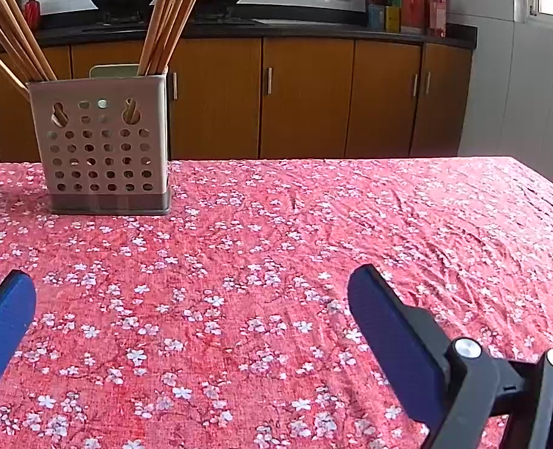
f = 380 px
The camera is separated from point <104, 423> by 18 cm.
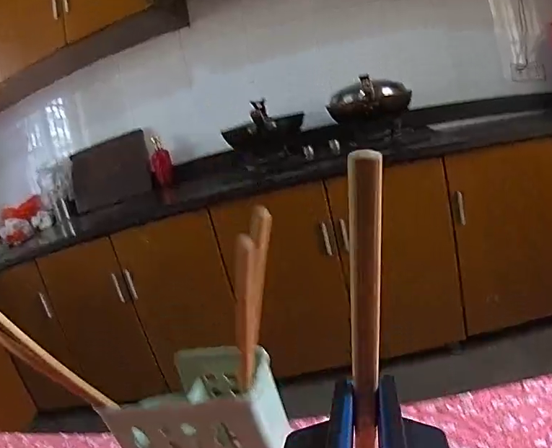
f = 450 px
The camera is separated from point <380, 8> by 176 cm.
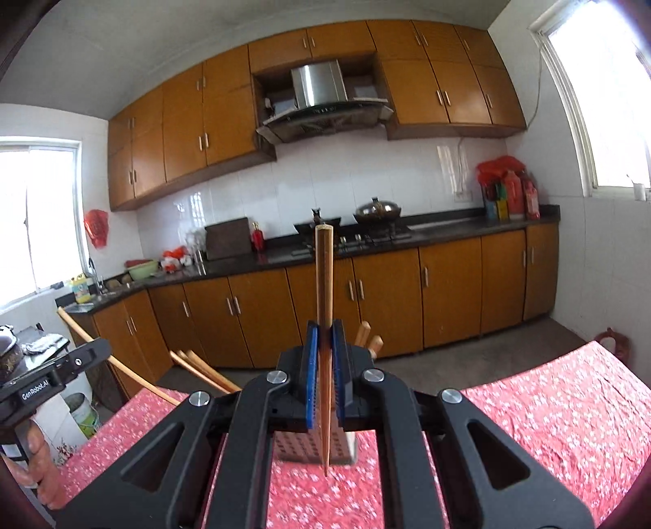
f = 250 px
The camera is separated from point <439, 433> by 5 cm.
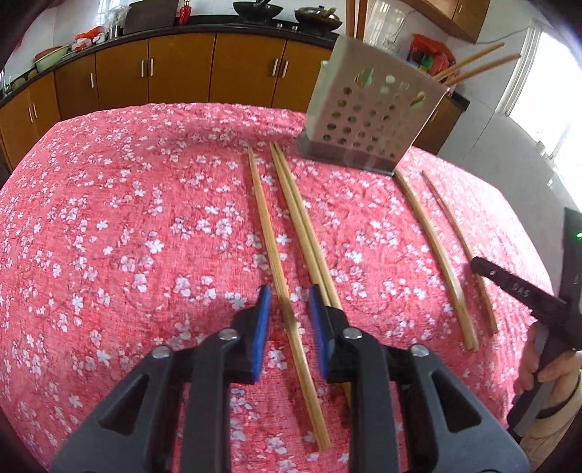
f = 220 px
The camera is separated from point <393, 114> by 20 cm.
